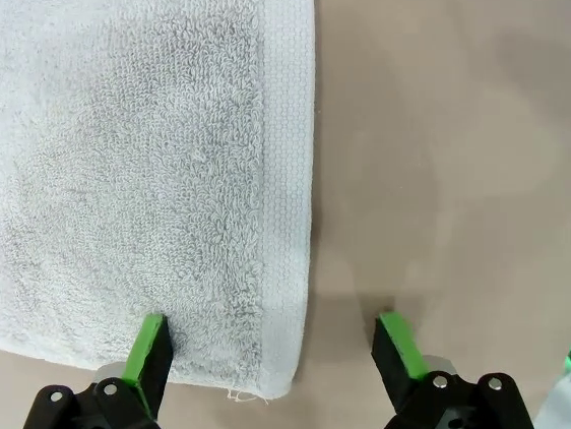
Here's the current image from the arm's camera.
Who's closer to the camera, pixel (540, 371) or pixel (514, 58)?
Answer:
pixel (514, 58)
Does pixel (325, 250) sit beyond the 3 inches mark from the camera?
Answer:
Yes.
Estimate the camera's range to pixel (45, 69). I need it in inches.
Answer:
4.4
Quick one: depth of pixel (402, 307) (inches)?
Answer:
5.5
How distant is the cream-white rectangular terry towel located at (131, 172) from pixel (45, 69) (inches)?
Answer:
2.2
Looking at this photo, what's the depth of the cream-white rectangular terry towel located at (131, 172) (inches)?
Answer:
4.9
